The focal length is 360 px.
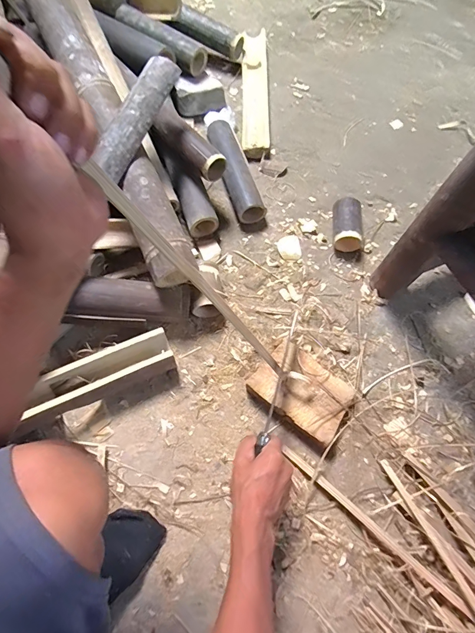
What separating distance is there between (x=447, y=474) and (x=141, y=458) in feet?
1.69

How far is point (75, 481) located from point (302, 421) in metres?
0.42

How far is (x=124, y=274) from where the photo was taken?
0.76 m

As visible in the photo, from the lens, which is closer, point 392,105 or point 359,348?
point 359,348

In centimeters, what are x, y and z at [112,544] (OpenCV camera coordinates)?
(-18.2, 33.3, 52.9)

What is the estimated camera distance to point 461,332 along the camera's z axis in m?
0.72

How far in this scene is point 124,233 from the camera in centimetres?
75.0

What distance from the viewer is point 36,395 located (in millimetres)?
632

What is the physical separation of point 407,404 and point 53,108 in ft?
2.22

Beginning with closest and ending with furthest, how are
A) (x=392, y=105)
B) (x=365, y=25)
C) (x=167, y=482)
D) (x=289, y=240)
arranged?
(x=167, y=482), (x=289, y=240), (x=392, y=105), (x=365, y=25)

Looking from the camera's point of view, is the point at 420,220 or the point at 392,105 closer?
the point at 420,220

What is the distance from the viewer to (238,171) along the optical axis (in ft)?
2.60

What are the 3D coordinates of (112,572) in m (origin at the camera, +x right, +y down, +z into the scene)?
(-0.178, 0.364, 0.516)

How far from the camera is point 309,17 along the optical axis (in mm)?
1103

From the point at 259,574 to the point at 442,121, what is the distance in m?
1.07

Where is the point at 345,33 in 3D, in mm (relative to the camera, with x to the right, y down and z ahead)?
(319, -833, 1070)

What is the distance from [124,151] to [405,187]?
63.1 centimetres

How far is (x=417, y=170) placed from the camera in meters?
0.87

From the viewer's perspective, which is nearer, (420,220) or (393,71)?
(420,220)

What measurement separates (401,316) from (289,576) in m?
0.50

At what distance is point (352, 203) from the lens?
0.77 meters

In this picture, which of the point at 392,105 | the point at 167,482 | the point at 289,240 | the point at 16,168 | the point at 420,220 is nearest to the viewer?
the point at 16,168

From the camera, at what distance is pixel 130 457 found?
62.0cm
